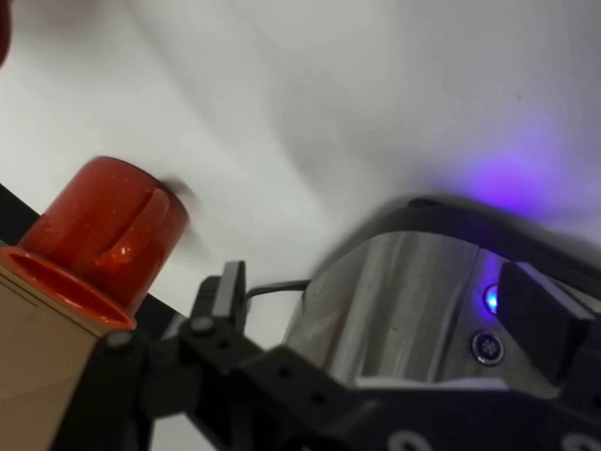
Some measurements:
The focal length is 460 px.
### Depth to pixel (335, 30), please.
About 0.155 meters from the camera.

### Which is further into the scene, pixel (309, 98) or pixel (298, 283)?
Farther: pixel (298, 283)

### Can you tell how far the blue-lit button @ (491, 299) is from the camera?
0.164 meters or so.

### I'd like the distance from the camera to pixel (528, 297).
Depth: 0.145 meters.

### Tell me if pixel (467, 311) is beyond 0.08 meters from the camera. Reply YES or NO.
YES

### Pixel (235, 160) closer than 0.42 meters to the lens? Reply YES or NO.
YES

